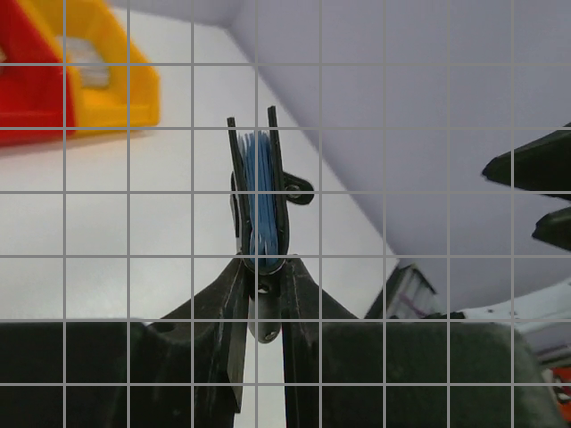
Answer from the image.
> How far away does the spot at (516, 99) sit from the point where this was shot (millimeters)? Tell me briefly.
Looks like 627 mm.
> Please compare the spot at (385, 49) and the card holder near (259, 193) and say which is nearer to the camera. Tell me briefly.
The card holder near (259, 193) sits closer.
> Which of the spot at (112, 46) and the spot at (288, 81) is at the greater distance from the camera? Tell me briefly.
The spot at (288, 81) is the farther one.
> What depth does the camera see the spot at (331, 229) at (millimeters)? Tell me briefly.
The camera is 683 mm from the spot at (331, 229).
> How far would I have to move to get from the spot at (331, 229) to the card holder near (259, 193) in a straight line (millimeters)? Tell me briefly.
Just about 565 mm.
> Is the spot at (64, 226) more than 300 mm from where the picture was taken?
Yes
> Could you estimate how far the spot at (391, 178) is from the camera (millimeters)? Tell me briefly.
798 mm.
